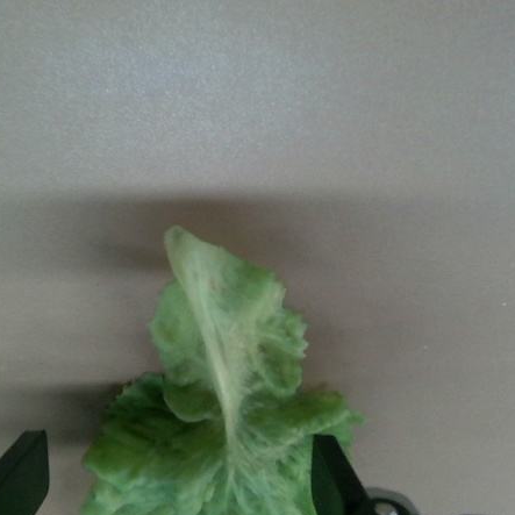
For the fingers to line up with the lettuce, the hand should shift 0.5 centimetres right.
For the fingertips to be even with the lettuce, the arm must advance 1.8 centimetres.
